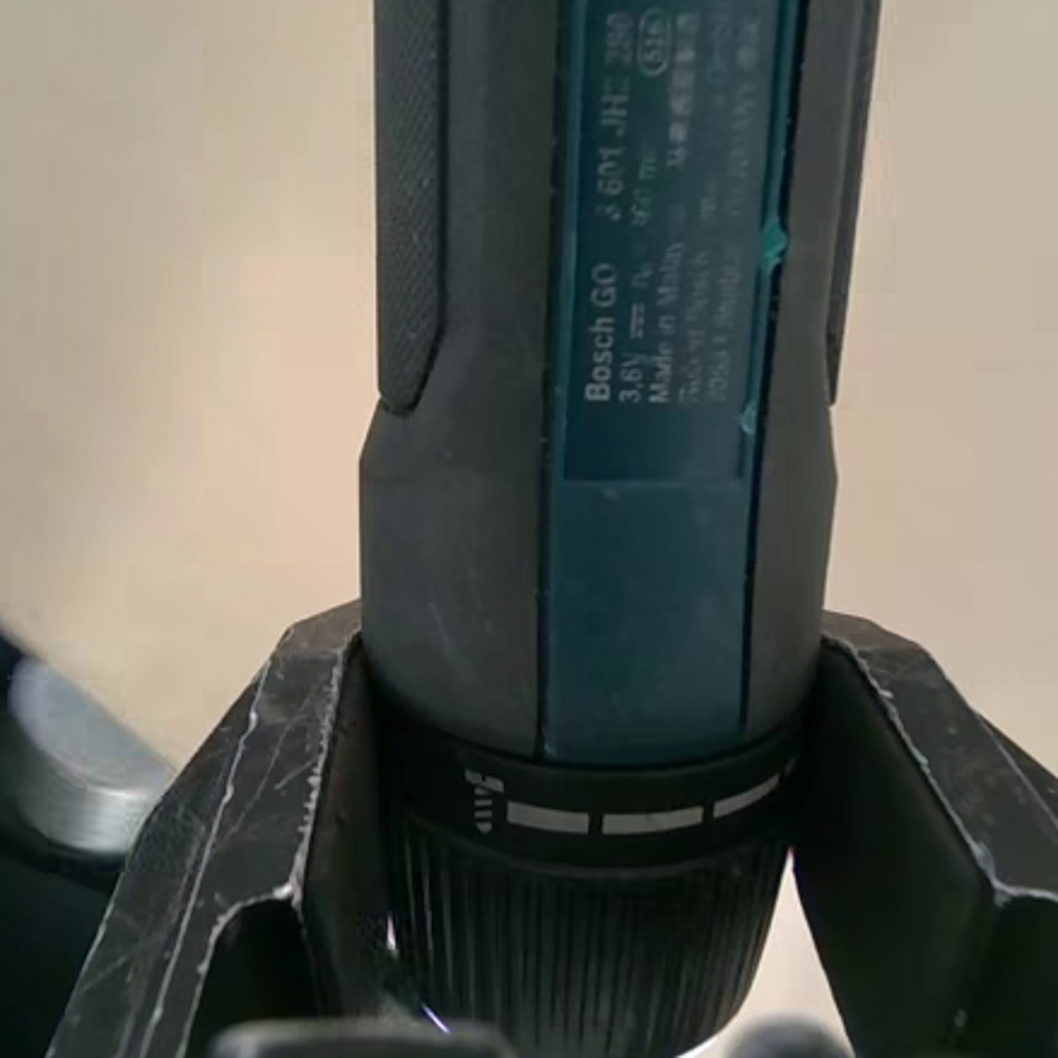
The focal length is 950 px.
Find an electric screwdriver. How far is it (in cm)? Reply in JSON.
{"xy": [620, 128], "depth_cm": 5.7}
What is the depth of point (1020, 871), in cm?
5.8
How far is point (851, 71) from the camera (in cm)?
6.0
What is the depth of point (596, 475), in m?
0.06
